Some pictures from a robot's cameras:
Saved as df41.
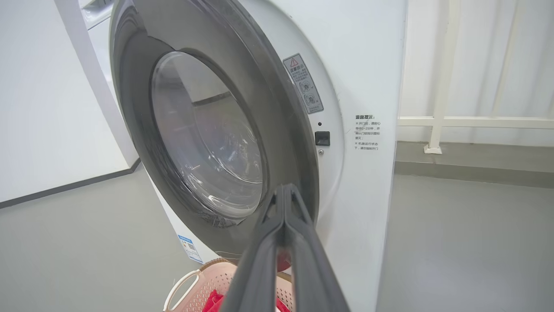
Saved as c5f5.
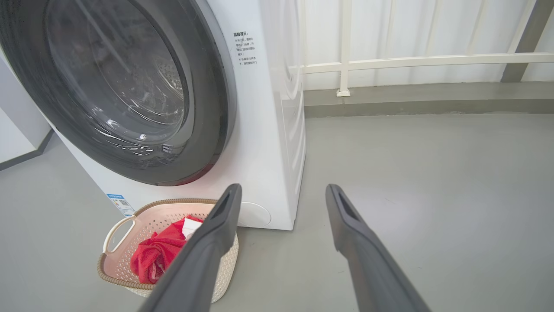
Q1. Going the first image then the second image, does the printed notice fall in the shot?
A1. no

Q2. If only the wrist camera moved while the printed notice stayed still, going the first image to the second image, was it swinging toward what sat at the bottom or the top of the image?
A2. the bottom

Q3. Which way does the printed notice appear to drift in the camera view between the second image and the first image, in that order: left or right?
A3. right

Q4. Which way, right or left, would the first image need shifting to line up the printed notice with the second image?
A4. left

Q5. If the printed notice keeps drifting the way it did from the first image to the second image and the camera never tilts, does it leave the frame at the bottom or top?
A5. top

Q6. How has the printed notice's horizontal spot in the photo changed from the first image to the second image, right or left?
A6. left

